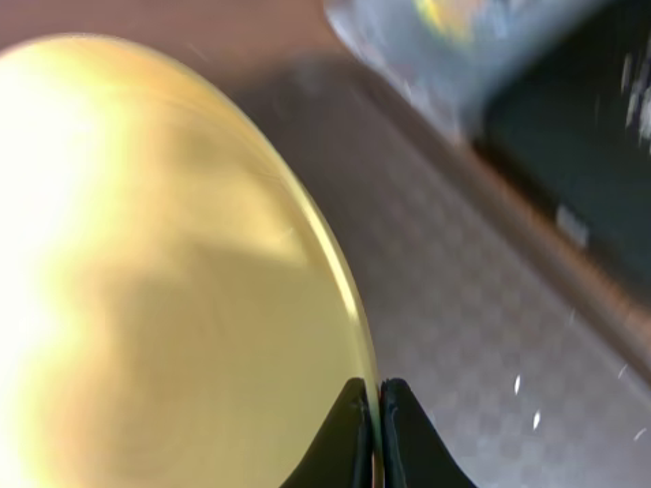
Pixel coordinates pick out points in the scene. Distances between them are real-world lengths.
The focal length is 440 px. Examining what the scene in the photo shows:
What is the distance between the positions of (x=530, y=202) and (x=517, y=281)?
54 mm

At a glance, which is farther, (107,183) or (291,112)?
(291,112)

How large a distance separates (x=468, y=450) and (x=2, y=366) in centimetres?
21.8

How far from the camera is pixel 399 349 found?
259 mm

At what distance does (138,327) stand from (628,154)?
1.009ft

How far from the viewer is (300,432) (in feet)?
0.400

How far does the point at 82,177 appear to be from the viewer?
5.61 inches

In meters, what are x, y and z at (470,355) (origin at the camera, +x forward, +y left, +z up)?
(0.254, -0.086, -0.066)

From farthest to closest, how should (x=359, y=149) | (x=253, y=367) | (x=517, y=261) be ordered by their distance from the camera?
(x=359, y=149) > (x=517, y=261) > (x=253, y=367)

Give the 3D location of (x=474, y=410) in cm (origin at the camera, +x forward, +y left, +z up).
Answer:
(24.6, -8.5, -9.6)

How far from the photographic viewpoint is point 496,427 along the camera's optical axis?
0.243 metres

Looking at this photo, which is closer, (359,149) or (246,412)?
(246,412)

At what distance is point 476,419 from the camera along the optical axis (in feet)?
0.803

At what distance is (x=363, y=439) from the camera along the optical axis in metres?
0.067

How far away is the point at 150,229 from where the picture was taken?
13.9 centimetres

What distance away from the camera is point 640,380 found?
0.242m

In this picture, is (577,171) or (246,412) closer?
(246,412)

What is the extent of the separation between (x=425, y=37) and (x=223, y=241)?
9.73 inches

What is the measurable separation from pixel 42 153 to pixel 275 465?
0.377 feet

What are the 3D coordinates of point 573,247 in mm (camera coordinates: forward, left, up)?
(265, -157, -2)

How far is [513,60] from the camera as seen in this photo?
0.968ft

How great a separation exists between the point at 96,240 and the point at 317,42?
0.238 metres

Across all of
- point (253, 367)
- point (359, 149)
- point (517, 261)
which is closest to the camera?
point (253, 367)
